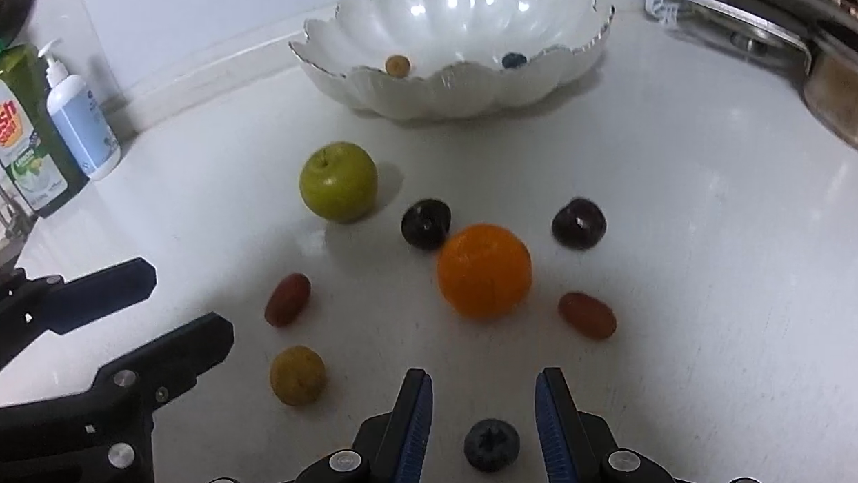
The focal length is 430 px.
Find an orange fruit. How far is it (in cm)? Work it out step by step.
Position in the image: (483, 270)
Endpoints: (484, 224), (484, 319)
Apparent size = 319 − 224 = 95 px
Physical size ≈ 4.4 cm
Depth = focal length × physical size / apparent size = 430 × 4.4 / 95 = 19.9 cm
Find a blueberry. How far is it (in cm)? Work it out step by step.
Position in the image: (579, 226)
Endpoints: (560, 243), (599, 208)
Apparent size = √((599 − 560)² + (243 − 208)²) = 52 px
Physical size ≈ 2.8 cm
Depth = focal length × physical size / apparent size = 430 × 2.8 / 52 = 23.2 cm
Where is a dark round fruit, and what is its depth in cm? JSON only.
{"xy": [490, 448], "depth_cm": 15.5}
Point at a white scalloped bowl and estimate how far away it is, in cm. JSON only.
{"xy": [452, 27], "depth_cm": 42.2}
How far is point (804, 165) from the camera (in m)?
0.28
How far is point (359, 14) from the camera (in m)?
0.39
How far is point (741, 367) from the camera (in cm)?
17.9
